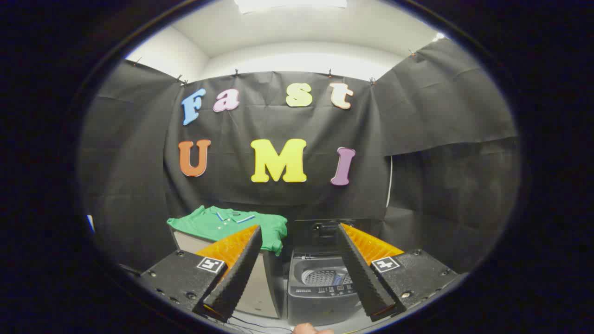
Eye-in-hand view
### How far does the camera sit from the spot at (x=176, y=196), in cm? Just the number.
92.5

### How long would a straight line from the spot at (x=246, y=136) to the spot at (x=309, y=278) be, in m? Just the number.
1.035

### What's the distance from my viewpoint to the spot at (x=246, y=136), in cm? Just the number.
97.8

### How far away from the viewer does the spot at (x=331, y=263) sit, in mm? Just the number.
558

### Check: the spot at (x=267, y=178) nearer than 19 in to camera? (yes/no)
No

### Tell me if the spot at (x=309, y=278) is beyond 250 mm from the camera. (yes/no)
Yes

